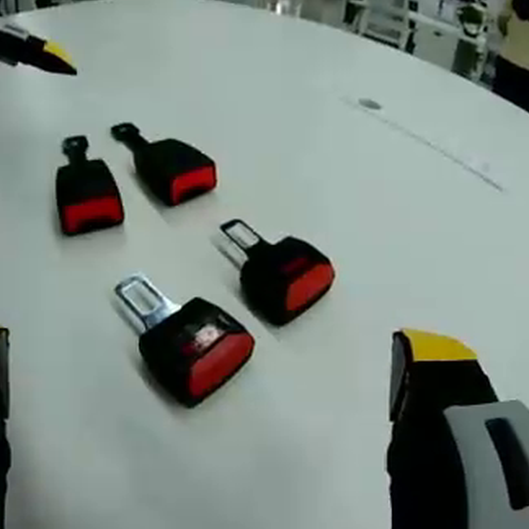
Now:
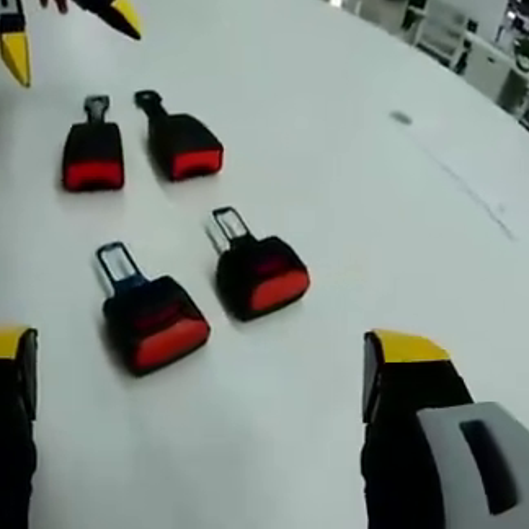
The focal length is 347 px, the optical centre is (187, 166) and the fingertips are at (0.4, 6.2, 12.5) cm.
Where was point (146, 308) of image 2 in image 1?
[185, 334]
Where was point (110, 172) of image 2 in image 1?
[107, 208]
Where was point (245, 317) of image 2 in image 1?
[282, 321]
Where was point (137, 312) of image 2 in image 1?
[177, 340]
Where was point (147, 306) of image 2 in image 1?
[185, 331]
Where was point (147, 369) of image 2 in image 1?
[201, 396]
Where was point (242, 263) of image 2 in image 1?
[263, 271]
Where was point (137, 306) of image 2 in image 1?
[175, 334]
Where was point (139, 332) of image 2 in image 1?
[186, 359]
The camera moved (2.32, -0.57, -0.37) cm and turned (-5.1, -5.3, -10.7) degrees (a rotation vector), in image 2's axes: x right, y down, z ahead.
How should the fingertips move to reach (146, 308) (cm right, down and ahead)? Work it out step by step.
Same point in image 1: (185, 334)
Lens distortion: large, but it has little effect on this depth
With the camera's turn undone = (185, 334) rotated by (5.1, 5.3, 10.7) degrees = (189, 297)
Parallax in x = 189 - 146 = 43 px
Pixels from centre = 189 - 187 = 2 px
Depth = (focal length * move right - pixels from centre * move ahead) / parallax = (347 * 2.32 - 2 * (-0.37)) / 43 = (805.04 - (-0.74)) / 43 = 805.78 / 43 = 18.7 cm
Right of the camera ≈ -2.4 cm
Down from the camera ≈ 8.1 cm
From the fingertips = (right, down, depth) - fingertips = (-2.4, 8.1, 18.7) - (0.4, 6.2, 12.5) = (-2.8, 1.9, 6.2) cm
Between the fingers? no
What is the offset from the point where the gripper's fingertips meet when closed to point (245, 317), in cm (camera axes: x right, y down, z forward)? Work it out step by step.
Same point in image 1: (282, 321)
Lens distortion: large, but it has little effect on this depth
With the camera's turn undone = (282, 321) rotated by (5.1, 5.3, 10.7) degrees = (285, 306)
Parallax in x = 285 - 245 = 40 px
Pixels from centre = 285 - 187 = 98 px
Depth = (focal length * move right - pixels from centre * move ahead) / parallax = (347 * 2.32 - 98 * (-0.37)) / 40 = (805.04 - (-36.26)) / 40 = 841.3 / 40 = 21.0 cm
Right of the camera ≈ 3.8 cm
Down from the camera ≈ 9.9 cm
From the fingertips = (right, down, depth) - fingertips = (3.8, 9.9, 21.0) - (0.4, 6.2, 12.5) = (3.4, 3.7, 8.5) cm
Between the fingers? no
